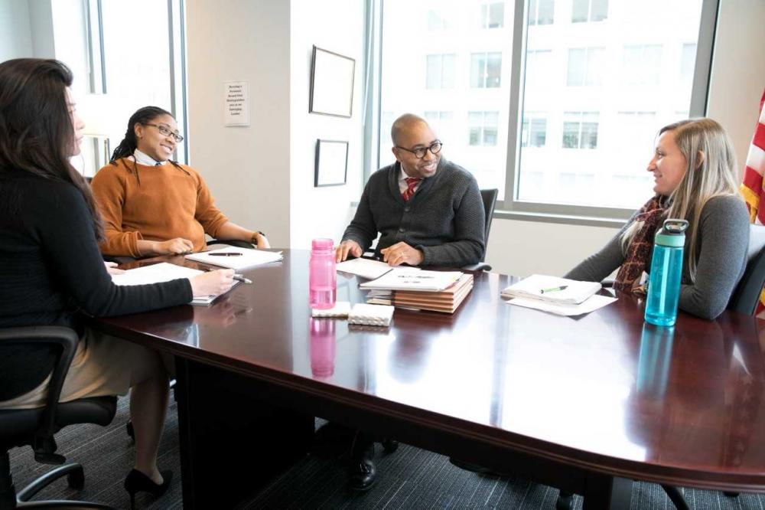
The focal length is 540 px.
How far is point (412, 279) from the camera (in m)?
1.479
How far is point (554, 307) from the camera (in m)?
1.431
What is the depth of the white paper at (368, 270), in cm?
190.2
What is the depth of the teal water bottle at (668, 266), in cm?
122.7
